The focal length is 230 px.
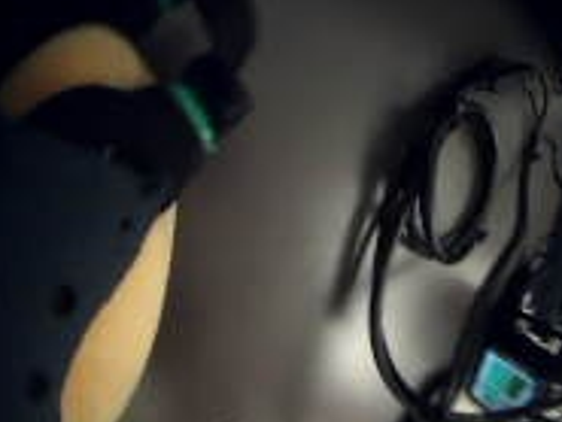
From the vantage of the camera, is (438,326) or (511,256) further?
(438,326)

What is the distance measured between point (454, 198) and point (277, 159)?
4.16 inches

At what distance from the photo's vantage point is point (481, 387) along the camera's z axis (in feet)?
0.44

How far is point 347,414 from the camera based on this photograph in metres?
0.13

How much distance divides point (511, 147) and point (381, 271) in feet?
0.52

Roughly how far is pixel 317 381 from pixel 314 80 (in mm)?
154

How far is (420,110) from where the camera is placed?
0.10 metres

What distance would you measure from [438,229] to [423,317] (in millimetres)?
68

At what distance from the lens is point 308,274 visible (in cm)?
9.9

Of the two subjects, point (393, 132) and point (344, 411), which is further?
point (344, 411)

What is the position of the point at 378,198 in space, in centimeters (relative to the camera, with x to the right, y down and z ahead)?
(4.4, -0.7, 10.1)

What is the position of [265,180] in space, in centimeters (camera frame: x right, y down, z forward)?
(-0.6, -1.1, 8.8)

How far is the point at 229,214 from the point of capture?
8.7cm

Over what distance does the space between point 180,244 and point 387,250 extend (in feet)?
0.27

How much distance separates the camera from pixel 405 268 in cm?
11.4

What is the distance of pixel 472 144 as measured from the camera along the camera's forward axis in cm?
10.4

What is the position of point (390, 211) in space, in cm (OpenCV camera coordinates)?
(4.7, -0.1, 9.4)

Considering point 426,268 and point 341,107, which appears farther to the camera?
point 426,268

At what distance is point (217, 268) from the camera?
0.09 m

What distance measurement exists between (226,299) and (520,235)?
17.7 centimetres

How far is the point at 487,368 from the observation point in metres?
0.13
